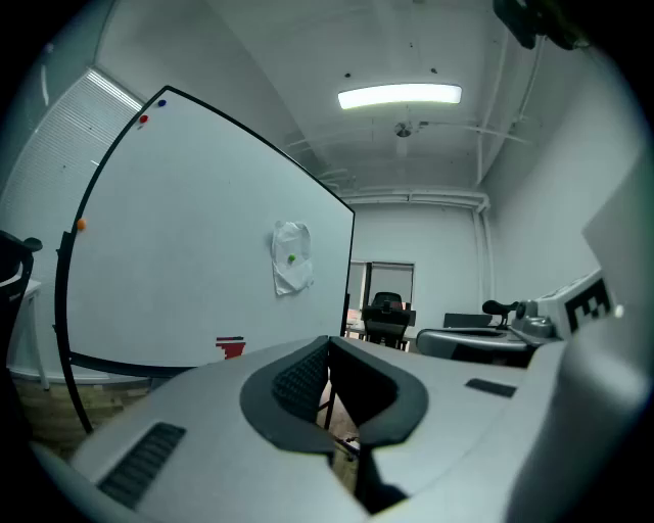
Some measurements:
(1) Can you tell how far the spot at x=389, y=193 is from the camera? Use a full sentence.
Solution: The distance between the lens and the spot at x=389, y=193 is 2.14 meters.
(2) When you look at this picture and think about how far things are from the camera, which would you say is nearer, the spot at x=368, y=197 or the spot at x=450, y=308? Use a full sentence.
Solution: In the comparison between the spot at x=368, y=197 and the spot at x=450, y=308, the closer to the camera is the spot at x=450, y=308.
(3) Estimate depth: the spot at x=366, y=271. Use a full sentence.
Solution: From where the picture was taken, the spot at x=366, y=271 is about 2.42 meters away.
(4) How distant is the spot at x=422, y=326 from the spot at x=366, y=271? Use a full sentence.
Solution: The spot at x=366, y=271 and the spot at x=422, y=326 sit about 1.18 meters from each other.
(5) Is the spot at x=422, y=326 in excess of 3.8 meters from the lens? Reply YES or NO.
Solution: NO
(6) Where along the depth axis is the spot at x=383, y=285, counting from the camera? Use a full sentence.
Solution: The spot at x=383, y=285 is at a depth of 2.32 meters.
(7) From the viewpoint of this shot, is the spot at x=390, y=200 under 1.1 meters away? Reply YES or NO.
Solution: NO
